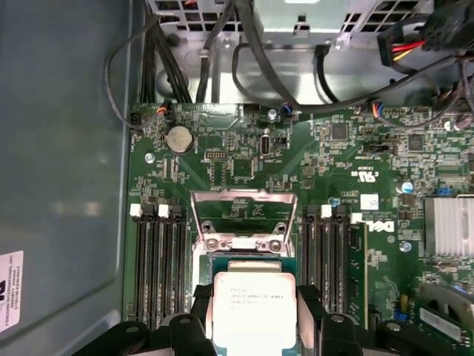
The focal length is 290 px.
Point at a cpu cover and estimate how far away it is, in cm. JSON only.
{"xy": [241, 205], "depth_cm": 22.3}
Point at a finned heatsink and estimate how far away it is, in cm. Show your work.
Location: (453, 227)
Edges: (449, 197), (449, 255)
Apparent size = 255 − 197 = 58 px
Physical size ≈ 4.1 cm
Distance = focal length × physical size ÷ apparent size = 290 × 4.1 ÷ 58 = 20.5 cm
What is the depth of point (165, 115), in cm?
21.7
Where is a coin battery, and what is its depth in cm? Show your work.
Location: (178, 138)
Edges: (168, 129), (190, 150)
Apparent size = √((190 − 168)² + (150 − 129)²) = 30 px
Physical size ≈ 2.3 cm
Distance = focal length × physical size ÷ apparent size = 290 × 2.3 ÷ 30 = 22.2 cm
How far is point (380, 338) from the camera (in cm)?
10.0
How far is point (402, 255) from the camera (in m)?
0.216
